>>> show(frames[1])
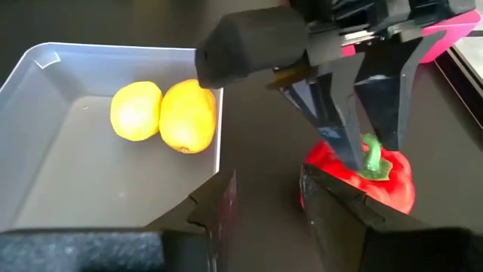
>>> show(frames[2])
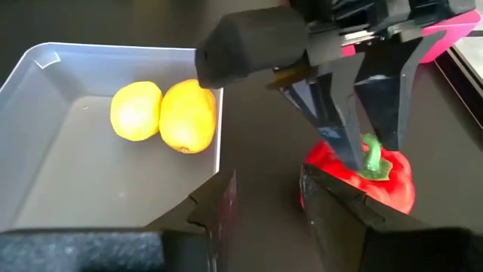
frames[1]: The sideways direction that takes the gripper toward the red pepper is right.
